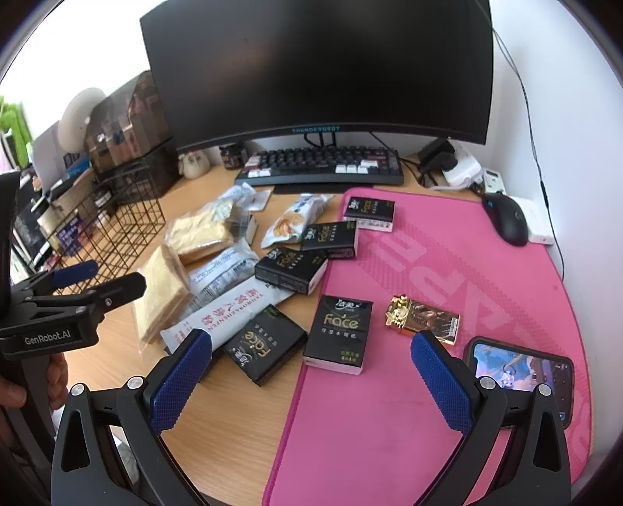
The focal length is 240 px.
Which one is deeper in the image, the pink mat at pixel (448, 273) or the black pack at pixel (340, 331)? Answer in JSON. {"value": "pink mat"}
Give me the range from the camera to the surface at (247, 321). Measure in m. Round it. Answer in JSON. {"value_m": 0.21}
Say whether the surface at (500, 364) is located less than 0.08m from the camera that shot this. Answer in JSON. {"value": false}
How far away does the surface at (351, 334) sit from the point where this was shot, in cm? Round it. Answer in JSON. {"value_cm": 18}
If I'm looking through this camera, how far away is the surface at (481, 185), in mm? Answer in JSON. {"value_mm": 340}
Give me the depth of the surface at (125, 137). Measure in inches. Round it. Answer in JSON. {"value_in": 15}
